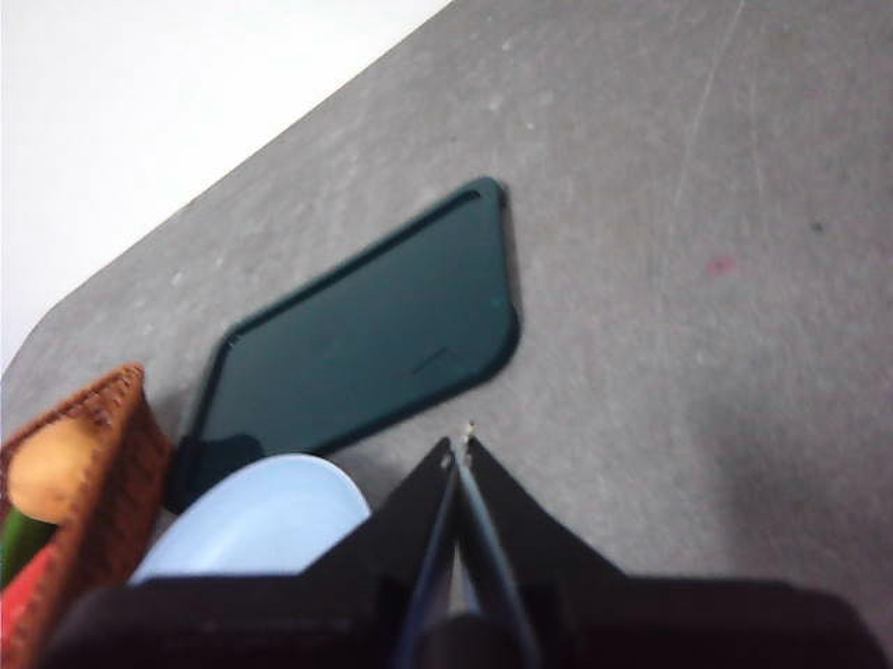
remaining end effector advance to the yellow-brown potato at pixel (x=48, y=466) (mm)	239
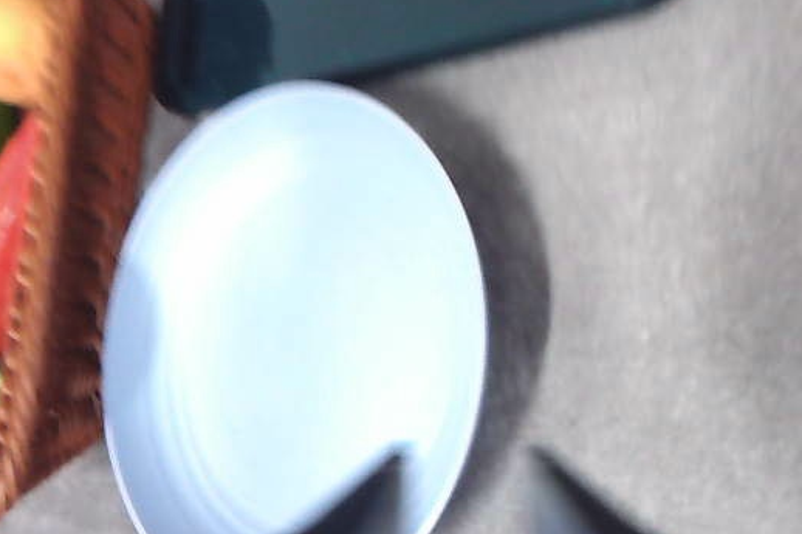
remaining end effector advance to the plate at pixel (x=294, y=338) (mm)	160
